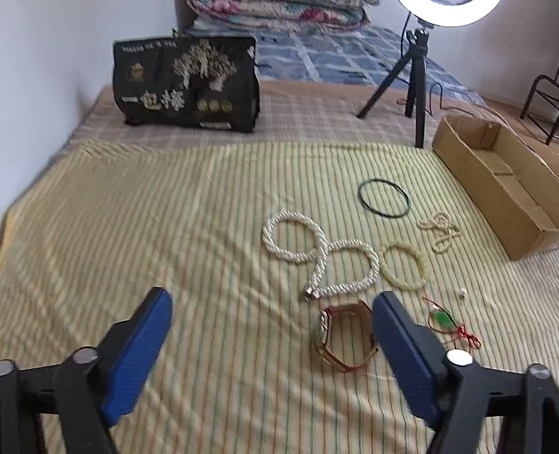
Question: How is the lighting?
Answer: The scene is brightly and evenly lit, with the ring light at the top blown out to white.

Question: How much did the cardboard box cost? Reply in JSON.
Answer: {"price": null, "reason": "The photo can't show what the box cost."}

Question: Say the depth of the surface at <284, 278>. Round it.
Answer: approximately 11 inches

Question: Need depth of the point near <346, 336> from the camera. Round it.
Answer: approximately 10 inches

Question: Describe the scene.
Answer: Several bracelet-like rings, a white beaded rope and a green piece on a red cord lie on a pale striped cloth. A black patterned bag or box, a ring light on a tripod and an open cardboard box stand around the far edges. Gripper jaws with blue parts reach in from the bottom.

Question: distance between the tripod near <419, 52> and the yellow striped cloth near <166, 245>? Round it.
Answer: approximately 18 inches

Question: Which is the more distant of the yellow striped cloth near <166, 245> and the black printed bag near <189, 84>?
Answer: the black printed bag

